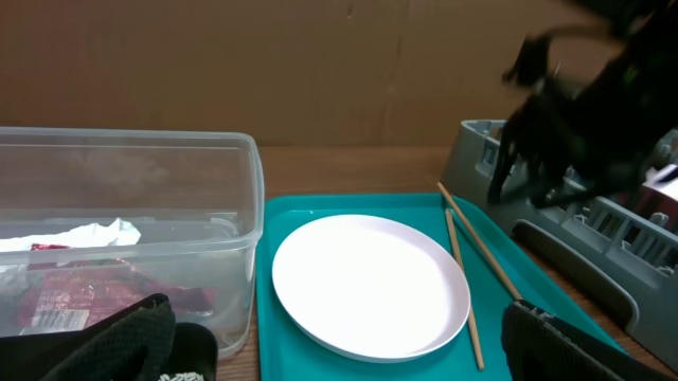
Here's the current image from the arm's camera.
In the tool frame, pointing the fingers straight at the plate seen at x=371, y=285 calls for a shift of 31 mm right and 157 mm down.
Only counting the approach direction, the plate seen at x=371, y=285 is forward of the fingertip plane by 190 mm.
